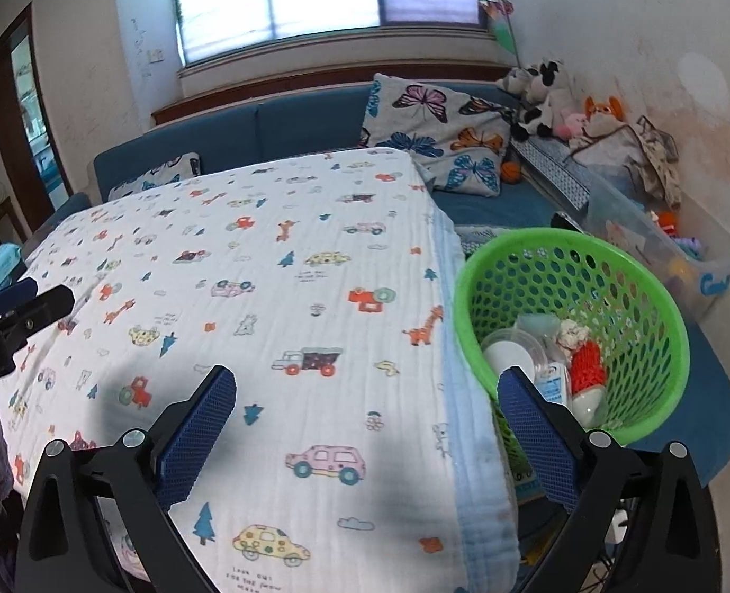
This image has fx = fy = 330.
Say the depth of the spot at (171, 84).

147 cm

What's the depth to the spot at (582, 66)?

81 cm

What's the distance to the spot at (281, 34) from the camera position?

151 cm

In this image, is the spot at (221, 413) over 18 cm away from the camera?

no

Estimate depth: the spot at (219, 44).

150 cm

